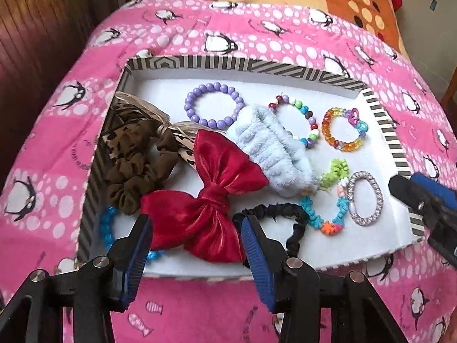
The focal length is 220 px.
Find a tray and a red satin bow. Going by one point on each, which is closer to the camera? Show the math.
Tray: pixel (162, 81), depth ≈ 25.9 cm
Red satin bow: pixel (199, 224), depth ≈ 15.9 cm
Compare the depths: 15.9 < 25.9
Closer to the camera: red satin bow
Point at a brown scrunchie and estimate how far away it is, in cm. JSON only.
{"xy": [133, 177], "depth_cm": 16.7}
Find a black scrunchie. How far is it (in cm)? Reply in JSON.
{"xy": [292, 211], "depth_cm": 17.1}
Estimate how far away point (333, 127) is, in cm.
23.5
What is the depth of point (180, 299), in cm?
15.4
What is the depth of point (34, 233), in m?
0.169
